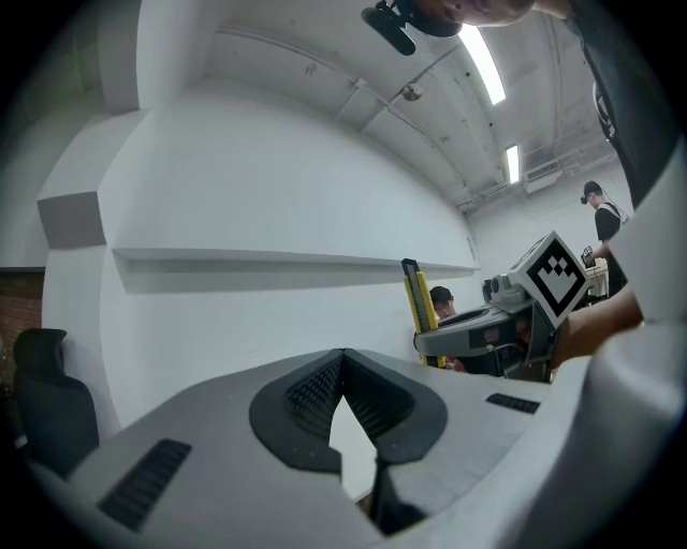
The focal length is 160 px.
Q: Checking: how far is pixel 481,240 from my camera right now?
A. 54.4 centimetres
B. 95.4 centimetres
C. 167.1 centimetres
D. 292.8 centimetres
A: D.
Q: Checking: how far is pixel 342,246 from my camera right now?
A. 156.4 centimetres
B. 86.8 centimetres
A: B.
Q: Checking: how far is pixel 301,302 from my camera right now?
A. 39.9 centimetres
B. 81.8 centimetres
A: B.
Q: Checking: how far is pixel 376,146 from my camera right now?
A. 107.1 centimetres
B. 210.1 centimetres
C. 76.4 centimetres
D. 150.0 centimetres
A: D.
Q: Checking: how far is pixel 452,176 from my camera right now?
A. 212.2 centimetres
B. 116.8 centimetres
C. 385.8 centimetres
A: A.
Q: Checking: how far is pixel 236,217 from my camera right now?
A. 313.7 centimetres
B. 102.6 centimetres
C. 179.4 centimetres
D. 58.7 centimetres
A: D.
